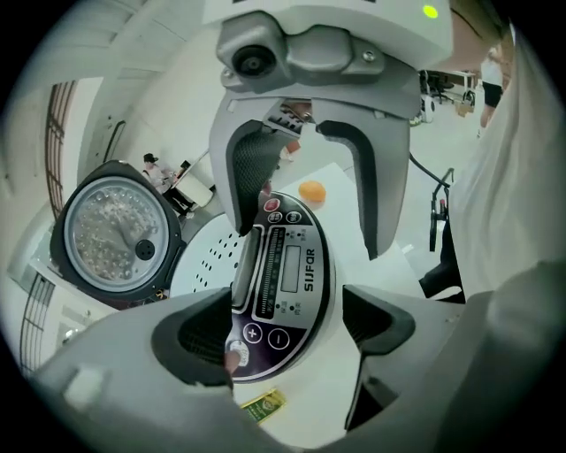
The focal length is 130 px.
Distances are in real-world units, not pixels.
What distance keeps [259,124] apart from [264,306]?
137 mm

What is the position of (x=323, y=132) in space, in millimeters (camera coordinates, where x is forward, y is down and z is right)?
(73, -57, 24)

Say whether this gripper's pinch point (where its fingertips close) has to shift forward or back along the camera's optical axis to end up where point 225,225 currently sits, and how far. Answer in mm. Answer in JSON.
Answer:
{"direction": "forward", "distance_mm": 167}

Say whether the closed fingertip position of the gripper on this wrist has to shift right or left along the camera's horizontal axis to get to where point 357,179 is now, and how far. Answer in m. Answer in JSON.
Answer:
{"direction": "right", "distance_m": 0.046}

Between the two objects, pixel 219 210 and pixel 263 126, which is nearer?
pixel 263 126

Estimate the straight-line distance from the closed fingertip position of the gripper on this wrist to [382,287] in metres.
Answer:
0.218

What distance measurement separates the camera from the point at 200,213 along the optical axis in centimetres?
252.4

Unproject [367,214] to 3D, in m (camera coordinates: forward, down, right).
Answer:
(0.089, -0.006, 0.061)

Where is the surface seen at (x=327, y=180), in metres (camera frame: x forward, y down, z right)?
(0.453, -0.154, 0.154)

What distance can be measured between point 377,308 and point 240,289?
101 mm

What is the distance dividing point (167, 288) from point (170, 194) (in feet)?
11.083

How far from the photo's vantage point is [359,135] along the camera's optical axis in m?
0.066

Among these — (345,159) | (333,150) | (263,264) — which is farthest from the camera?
(333,150)

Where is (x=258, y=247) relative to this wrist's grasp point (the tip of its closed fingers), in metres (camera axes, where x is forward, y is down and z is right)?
(0.015, -0.030, -0.033)

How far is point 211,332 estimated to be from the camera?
0.041 metres

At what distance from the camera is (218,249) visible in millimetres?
280

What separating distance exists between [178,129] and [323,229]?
3060 mm

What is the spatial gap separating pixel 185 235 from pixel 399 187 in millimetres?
3135

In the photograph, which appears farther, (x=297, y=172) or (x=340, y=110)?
(x=297, y=172)

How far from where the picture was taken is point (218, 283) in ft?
0.721

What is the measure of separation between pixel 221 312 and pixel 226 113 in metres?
0.133

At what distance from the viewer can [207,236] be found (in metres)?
0.288

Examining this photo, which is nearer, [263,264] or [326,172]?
[263,264]

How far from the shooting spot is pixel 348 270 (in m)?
0.261

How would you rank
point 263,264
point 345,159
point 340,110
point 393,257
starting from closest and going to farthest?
point 340,110 → point 263,264 → point 393,257 → point 345,159

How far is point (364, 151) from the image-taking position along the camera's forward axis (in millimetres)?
70

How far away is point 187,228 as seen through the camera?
2.499 meters
